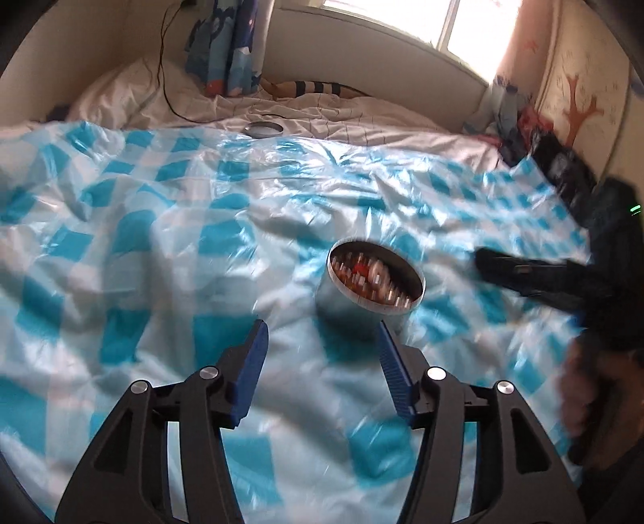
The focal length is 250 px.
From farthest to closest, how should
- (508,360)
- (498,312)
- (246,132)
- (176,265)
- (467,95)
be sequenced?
1. (467,95)
2. (246,132)
3. (498,312)
4. (508,360)
5. (176,265)

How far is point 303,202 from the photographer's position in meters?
0.326

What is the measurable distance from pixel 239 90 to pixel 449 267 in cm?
76.7

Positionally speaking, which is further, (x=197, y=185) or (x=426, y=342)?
(x=197, y=185)

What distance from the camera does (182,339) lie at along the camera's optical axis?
17.3 cm

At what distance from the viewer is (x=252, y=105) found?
0.623m

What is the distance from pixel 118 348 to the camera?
15.5 cm

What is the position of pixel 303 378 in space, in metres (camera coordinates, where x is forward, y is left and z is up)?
(0.168, 0.012, -0.084)

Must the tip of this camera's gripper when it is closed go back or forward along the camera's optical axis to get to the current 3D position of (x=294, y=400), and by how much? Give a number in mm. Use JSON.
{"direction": "forward", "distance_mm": 28}

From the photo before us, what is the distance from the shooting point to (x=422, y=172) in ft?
1.653

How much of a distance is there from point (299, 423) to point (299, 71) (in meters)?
1.055

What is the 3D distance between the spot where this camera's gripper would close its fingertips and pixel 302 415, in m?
0.077

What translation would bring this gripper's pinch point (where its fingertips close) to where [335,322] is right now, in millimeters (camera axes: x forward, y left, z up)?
(91, -15, -19)

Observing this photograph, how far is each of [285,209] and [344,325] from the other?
0.532 feet

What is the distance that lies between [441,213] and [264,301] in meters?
0.373

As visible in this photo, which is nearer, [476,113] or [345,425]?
[345,425]

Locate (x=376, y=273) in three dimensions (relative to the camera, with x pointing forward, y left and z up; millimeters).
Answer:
(231, -53, -9)

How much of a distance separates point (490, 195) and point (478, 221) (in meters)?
0.291

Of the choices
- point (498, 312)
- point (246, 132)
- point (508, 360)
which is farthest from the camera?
point (246, 132)

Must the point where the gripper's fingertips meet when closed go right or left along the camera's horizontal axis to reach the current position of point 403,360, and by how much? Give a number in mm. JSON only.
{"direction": "right", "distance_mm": 33}

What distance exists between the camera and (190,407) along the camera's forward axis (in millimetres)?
58

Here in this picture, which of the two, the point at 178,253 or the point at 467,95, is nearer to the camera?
the point at 178,253

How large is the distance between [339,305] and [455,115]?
1328 millimetres

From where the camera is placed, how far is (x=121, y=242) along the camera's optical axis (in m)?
0.187

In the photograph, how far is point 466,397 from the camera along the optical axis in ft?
0.211

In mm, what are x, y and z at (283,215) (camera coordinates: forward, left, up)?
(291, 44, 57)

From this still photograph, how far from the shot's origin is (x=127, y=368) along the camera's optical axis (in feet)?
0.454
